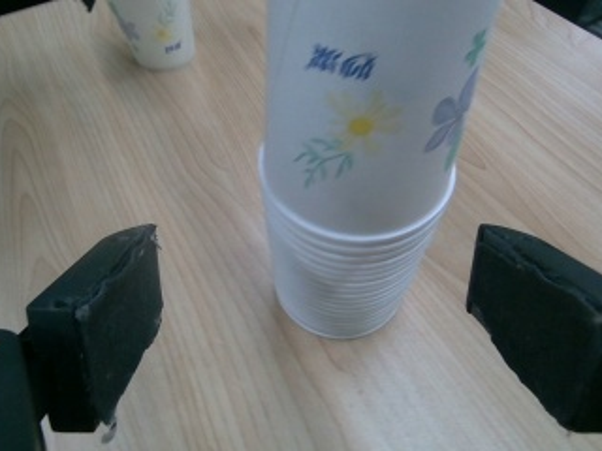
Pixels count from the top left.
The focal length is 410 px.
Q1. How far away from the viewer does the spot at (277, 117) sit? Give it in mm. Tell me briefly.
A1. From the viewpoint of this photo, the spot at (277, 117) is 118 mm away.

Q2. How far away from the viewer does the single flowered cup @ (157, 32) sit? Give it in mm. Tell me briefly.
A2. From the viewpoint of this photo, the single flowered cup @ (157, 32) is 317 mm away.

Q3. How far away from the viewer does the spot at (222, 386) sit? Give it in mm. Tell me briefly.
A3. From the viewpoint of this photo, the spot at (222, 386) is 206 mm away.

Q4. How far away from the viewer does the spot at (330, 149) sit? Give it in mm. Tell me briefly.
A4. From the viewpoint of this photo, the spot at (330, 149) is 112 mm away.

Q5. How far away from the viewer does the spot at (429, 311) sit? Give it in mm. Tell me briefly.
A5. From the viewpoint of this photo, the spot at (429, 311) is 227 mm away.

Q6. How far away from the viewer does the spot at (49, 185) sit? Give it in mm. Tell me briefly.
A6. From the viewpoint of this photo, the spot at (49, 185) is 280 mm away.

